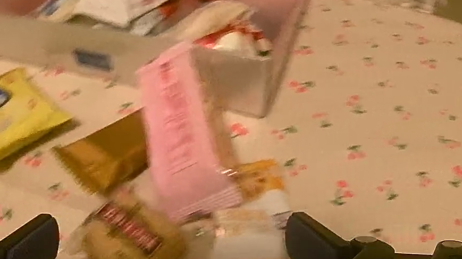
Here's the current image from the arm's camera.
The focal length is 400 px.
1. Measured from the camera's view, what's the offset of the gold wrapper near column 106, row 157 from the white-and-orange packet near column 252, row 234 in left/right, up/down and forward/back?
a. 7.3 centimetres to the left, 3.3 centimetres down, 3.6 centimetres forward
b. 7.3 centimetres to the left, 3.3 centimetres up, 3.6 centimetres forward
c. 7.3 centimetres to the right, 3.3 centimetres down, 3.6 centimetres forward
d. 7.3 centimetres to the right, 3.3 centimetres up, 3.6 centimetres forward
b
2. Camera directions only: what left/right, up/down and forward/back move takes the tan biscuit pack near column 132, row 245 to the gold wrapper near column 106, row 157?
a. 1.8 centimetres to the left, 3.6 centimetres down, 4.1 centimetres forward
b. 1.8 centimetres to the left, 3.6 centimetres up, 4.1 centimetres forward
b
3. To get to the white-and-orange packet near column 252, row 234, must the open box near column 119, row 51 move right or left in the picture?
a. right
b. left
a
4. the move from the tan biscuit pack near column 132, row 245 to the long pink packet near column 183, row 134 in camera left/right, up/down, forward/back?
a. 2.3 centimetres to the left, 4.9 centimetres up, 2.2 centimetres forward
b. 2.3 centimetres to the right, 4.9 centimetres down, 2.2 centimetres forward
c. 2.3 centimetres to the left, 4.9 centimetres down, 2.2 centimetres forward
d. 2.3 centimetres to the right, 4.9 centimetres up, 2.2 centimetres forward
d
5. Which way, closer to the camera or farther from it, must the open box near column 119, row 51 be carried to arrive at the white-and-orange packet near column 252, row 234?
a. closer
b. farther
a
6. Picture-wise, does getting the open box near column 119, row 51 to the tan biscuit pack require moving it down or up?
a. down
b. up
a
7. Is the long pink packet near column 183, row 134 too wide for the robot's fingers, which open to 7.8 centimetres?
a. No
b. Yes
a
